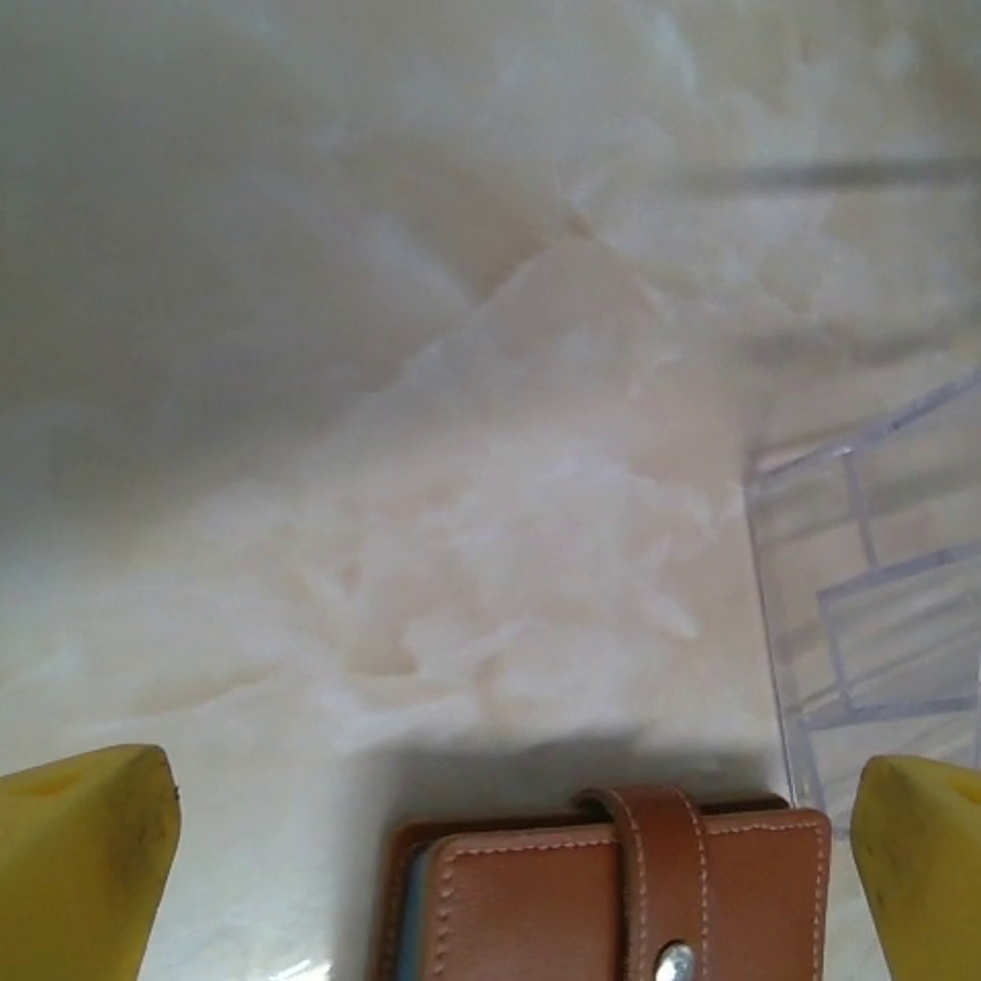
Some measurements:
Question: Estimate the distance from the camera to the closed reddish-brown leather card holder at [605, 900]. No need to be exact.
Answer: 15cm

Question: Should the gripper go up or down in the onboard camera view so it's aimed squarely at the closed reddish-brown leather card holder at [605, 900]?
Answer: down

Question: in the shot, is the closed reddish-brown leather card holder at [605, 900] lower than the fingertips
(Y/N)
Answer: Y

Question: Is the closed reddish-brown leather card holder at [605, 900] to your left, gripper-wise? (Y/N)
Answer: N

